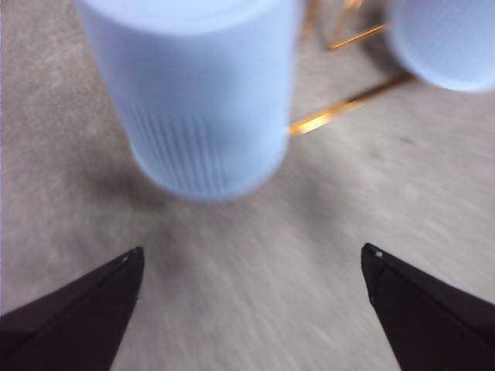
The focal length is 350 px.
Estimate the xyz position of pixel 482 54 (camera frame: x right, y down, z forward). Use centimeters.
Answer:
(11.9, -6.8, 18.4)

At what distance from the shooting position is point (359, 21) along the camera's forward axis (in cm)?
25.6

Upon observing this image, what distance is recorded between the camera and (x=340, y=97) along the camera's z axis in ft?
0.798

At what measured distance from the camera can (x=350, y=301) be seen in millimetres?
214

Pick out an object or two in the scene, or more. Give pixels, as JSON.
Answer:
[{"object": "rack wire", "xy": [340, 112]}]

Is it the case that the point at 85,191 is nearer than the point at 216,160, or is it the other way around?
the point at 216,160

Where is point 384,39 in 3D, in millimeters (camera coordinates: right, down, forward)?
(95, -106, 255)

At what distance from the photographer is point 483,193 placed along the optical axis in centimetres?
23.4

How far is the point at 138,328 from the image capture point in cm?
20.4

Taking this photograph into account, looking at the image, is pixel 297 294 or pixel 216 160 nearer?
pixel 216 160

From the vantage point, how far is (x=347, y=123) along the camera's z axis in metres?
0.239

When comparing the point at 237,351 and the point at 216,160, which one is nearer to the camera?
the point at 216,160

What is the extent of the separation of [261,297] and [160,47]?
0.163 m

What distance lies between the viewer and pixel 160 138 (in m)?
0.128

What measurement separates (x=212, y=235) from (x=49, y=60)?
16.1 cm

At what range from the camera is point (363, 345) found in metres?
0.209

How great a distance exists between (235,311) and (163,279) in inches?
1.87

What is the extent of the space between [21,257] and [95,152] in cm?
7.5
